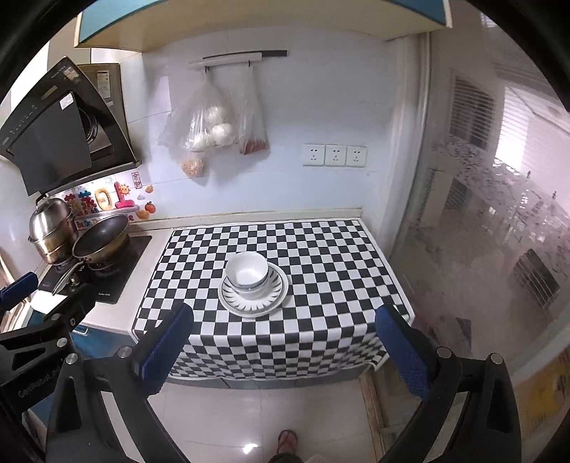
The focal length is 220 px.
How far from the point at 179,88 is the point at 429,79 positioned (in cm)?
87.1

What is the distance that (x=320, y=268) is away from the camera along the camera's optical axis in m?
0.739

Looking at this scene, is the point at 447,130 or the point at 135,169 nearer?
the point at 447,130

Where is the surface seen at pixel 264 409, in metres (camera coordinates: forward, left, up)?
(0.941, 0.105, -0.914)

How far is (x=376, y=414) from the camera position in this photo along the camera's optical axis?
82.3 centimetres

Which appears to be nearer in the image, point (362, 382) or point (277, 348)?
point (277, 348)

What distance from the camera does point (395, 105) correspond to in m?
0.622

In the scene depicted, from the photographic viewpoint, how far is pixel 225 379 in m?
0.903

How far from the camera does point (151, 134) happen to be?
2.241 ft

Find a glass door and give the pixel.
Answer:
(481, 232)

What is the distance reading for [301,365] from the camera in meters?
0.666

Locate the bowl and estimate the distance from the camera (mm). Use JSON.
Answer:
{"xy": [247, 273], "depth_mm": 587}

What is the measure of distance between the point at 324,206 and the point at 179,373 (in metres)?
0.923

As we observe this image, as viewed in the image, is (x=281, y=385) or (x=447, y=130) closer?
(x=447, y=130)

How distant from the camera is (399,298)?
62.5cm

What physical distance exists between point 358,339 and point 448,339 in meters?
0.324

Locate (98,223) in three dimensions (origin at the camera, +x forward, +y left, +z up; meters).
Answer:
(0.769, 0.884, 0.089)

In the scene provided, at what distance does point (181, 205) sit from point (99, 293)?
525mm

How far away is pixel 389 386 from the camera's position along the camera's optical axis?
824 mm
